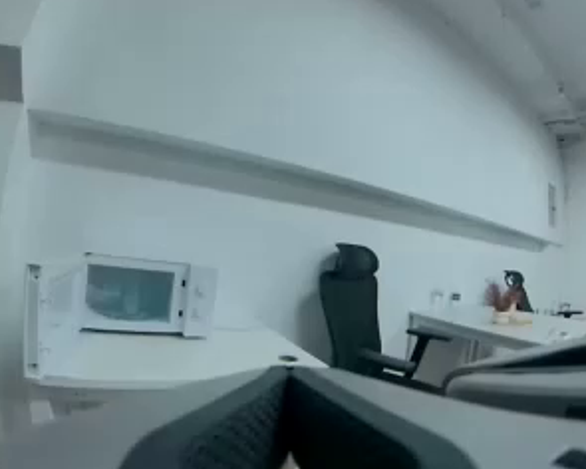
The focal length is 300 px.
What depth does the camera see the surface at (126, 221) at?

It's roughly 109.9 cm from the lens.

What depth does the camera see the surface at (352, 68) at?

It's roughly 146.5 cm from the lens.

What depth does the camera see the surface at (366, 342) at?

It's roughly 146.5 cm from the lens.

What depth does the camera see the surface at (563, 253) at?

It's roughly 345.3 cm from the lens.

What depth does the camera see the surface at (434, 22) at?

It's roughly 189.5 cm from the lens.

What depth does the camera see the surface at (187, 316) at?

It's roughly 92.8 cm from the lens.

